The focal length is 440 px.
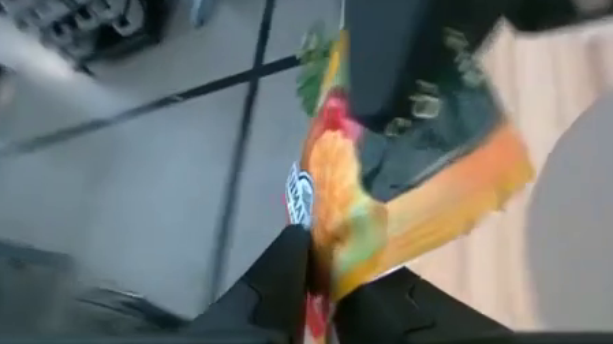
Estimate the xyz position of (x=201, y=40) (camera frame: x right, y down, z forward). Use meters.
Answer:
(-0.610, -0.761, 2.514)

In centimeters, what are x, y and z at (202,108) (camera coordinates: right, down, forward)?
(-53.8, -32.7, 225.1)

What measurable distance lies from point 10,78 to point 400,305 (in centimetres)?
500.7

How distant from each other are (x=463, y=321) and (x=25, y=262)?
2.908 metres

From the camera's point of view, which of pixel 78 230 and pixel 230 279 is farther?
pixel 78 230

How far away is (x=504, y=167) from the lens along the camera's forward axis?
8.3 cm

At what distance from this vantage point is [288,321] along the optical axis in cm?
6.2

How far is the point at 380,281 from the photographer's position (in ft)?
0.253

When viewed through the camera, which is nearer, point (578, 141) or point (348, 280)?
point (348, 280)

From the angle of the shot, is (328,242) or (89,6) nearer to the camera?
(328,242)

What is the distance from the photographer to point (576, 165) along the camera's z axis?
407mm

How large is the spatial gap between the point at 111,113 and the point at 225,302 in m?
3.028

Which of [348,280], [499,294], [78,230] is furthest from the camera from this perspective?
[78,230]

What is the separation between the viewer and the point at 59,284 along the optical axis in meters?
2.365

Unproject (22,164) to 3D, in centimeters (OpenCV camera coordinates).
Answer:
(-222.0, -5.8, 329.4)

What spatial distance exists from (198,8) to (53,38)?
43.93 inches

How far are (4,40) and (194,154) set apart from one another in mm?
3523

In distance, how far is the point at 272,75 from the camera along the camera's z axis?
6.680 ft

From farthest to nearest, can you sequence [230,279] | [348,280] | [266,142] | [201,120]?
1. [201,120]
2. [266,142]
3. [230,279]
4. [348,280]

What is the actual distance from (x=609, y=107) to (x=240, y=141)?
167.7cm

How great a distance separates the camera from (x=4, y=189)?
3.308 metres

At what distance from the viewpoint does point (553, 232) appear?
397mm

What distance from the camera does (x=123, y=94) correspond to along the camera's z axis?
2792mm
